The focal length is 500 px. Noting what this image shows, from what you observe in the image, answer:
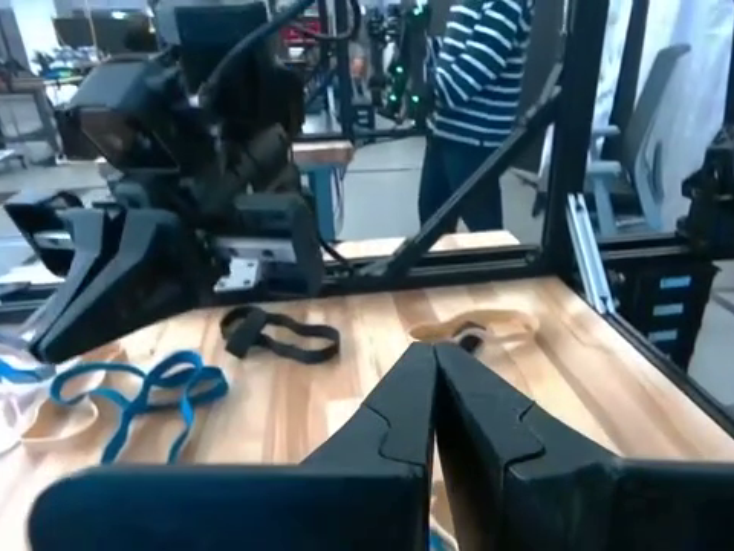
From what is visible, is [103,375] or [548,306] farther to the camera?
[548,306]

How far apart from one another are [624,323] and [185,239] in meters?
0.482

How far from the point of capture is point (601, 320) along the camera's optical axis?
549mm

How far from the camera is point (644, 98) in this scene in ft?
6.656

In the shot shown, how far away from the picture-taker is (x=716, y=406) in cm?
40.8

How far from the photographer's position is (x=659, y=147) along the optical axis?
2019 mm

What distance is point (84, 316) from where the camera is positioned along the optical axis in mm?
224

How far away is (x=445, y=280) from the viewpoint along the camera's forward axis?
0.641 m

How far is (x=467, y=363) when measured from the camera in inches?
3.61

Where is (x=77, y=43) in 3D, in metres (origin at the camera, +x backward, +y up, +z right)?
(-5.168, 2.359, -2.944)

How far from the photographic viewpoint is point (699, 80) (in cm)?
188.0

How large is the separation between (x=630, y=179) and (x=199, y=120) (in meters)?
2.030

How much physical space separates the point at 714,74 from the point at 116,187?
7.515ft

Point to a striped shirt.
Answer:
(473, 92)

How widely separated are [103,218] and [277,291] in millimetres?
93

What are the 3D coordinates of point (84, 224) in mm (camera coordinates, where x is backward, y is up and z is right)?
(-255, 26, -141)

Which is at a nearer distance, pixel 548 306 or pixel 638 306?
pixel 548 306

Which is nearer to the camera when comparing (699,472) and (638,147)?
(699,472)
